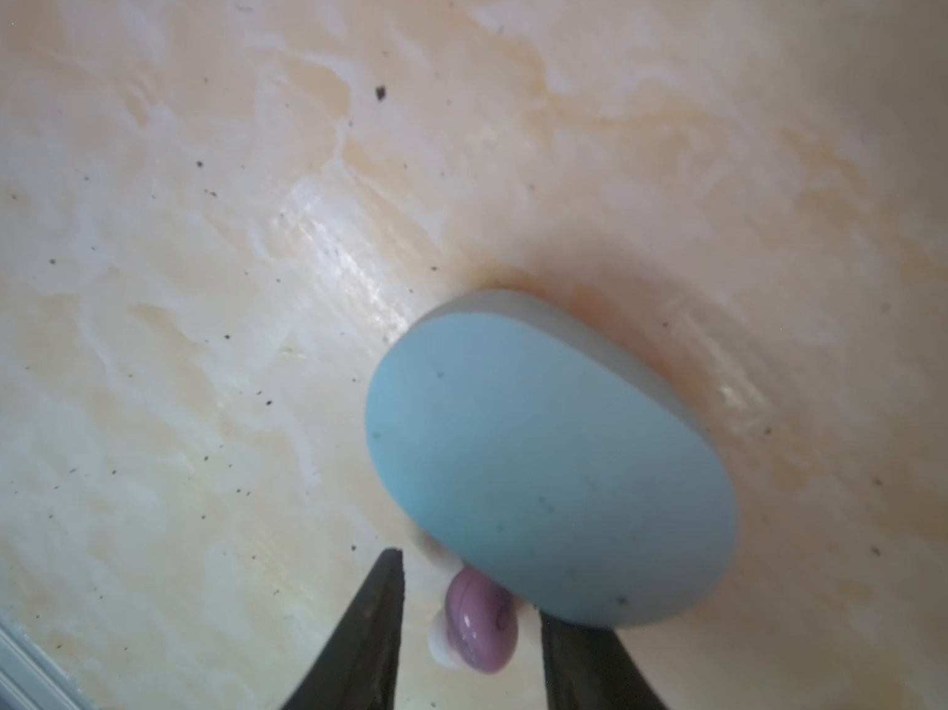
Q: The closed blue case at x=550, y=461 is on the left or the right of the end effector? Tell me briefly.
A: For the closed blue case, it's right.
Q: Am I supposed to move up or down in my camera frame to point at the closed blue case? Tell me briefly.
A: Up in the wrist-cam view.
Q: you're the gripper. is the lilac earbud less than 0.02 m from your fingertips? (yes/no)
A: yes
